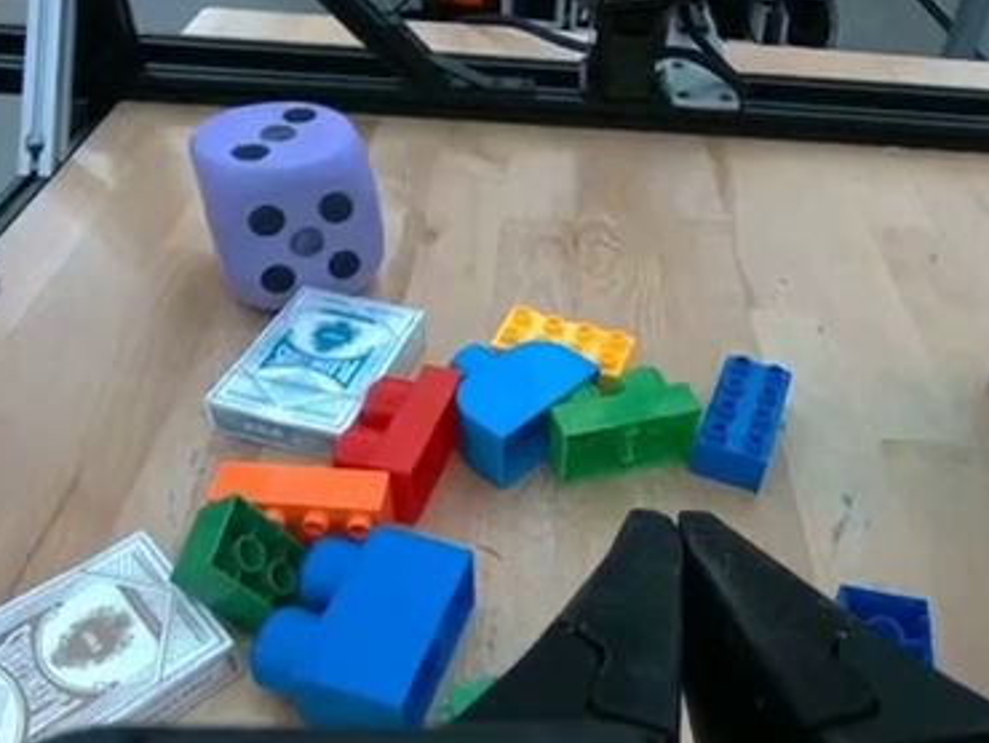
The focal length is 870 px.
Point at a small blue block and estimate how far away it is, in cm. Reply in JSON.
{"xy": [747, 410], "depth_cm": 38.7}
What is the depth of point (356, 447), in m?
0.342
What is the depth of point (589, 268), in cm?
49.7
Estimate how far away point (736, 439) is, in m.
0.374
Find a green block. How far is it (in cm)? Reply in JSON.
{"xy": [621, 431], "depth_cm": 36.8}
